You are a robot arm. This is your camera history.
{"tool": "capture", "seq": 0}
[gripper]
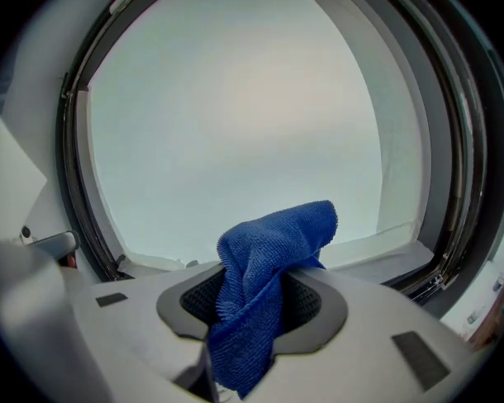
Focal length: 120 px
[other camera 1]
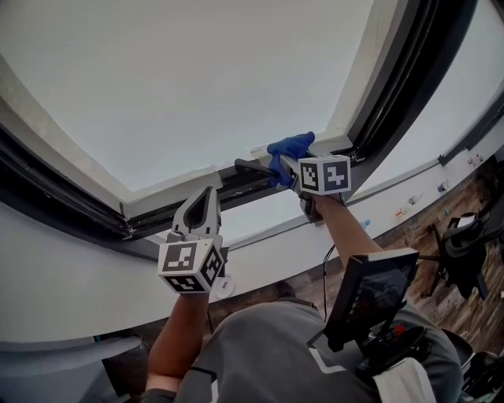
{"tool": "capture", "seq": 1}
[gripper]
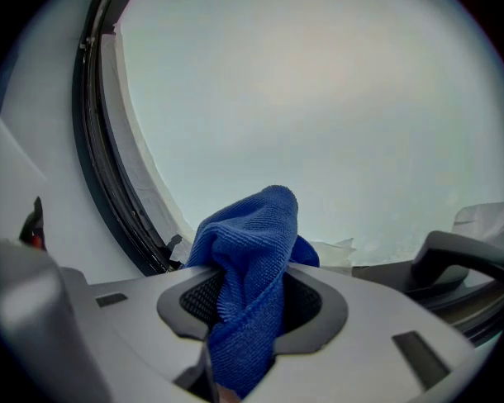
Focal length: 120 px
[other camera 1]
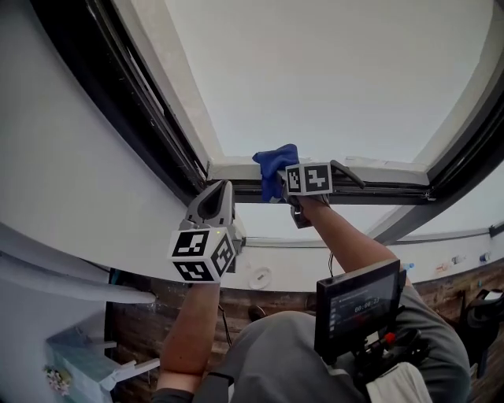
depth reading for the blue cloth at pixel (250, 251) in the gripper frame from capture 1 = 8 cm
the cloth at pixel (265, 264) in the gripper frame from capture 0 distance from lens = 8 cm
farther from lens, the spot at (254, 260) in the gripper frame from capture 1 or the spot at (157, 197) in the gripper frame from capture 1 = The spot at (157, 197) in the gripper frame from capture 1
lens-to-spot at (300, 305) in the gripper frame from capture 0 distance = 7 cm
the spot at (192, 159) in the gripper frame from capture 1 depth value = 15 cm
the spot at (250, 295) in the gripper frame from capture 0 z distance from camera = 7 cm
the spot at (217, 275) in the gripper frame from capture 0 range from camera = 8 cm
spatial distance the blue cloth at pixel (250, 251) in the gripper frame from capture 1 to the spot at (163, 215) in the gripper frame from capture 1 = 25 cm
